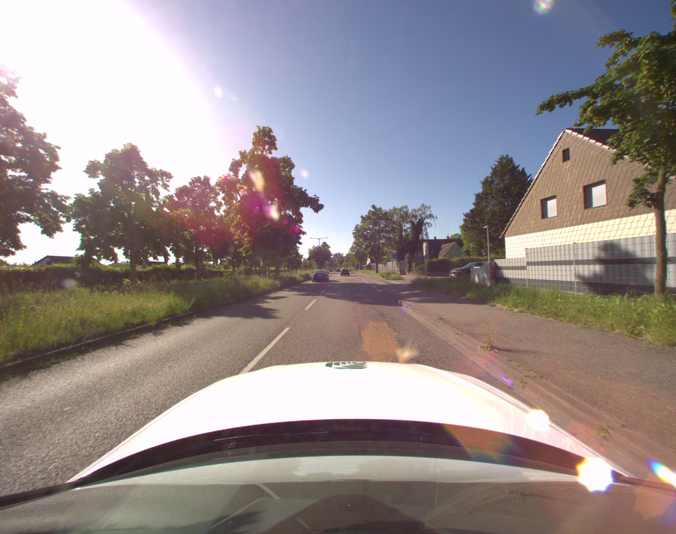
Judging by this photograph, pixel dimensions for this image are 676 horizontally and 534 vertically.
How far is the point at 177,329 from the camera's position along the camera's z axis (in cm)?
703

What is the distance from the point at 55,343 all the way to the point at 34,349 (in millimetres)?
312

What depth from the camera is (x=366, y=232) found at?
40640 mm

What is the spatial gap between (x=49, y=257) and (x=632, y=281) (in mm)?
45710

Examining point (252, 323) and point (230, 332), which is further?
point (252, 323)

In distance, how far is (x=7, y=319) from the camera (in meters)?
4.82

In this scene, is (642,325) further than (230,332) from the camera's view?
No

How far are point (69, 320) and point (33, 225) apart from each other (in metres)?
17.0

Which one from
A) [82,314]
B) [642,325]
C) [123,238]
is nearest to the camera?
[642,325]

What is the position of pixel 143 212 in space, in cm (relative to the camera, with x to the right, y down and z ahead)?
(-2033, -531, 2579)

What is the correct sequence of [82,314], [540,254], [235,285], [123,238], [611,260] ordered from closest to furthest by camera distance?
[82,314], [611,260], [540,254], [235,285], [123,238]

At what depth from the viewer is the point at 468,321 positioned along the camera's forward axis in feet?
20.5

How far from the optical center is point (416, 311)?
8050 millimetres

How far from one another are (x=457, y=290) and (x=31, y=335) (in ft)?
41.0

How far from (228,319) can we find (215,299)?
2606 mm

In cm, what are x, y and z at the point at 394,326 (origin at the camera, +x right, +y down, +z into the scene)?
(138, 160, 675)

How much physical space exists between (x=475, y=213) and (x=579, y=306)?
3873 centimetres

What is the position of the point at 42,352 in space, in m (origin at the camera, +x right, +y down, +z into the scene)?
(-5.42, 1.54, 4.56)

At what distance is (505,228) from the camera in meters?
16.8

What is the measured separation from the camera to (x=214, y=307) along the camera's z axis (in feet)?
33.5

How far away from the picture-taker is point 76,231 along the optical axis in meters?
22.9

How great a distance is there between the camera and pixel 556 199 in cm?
1368
